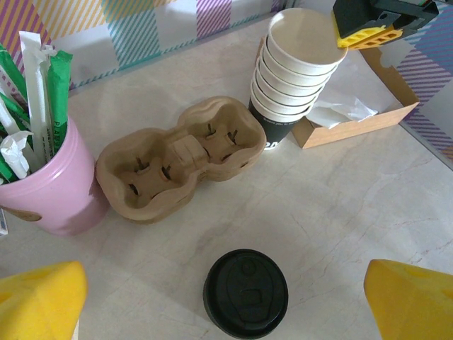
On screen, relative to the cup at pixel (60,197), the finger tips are lower.
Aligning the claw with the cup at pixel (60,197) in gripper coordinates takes 16.8 cm left and 7.8 cm down.
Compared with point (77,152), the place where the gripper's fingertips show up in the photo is lower.
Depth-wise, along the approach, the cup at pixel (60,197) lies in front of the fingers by 17.7 cm.
